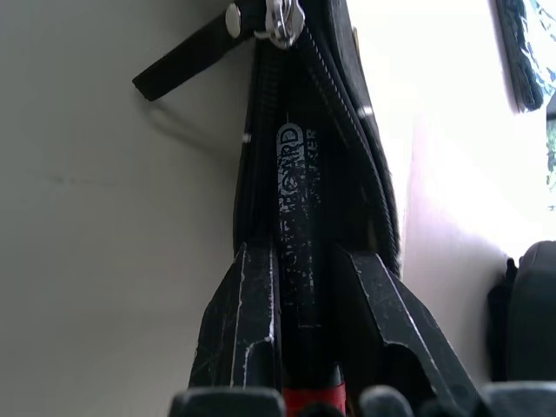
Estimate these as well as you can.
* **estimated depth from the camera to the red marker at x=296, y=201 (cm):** 9.3
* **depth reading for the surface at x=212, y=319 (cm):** 6.3
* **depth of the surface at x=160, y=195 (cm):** 13.3
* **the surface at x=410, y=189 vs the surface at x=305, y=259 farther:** surface at x=410, y=189
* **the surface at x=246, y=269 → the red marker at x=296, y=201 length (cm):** 2.7
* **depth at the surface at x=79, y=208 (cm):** 11.5
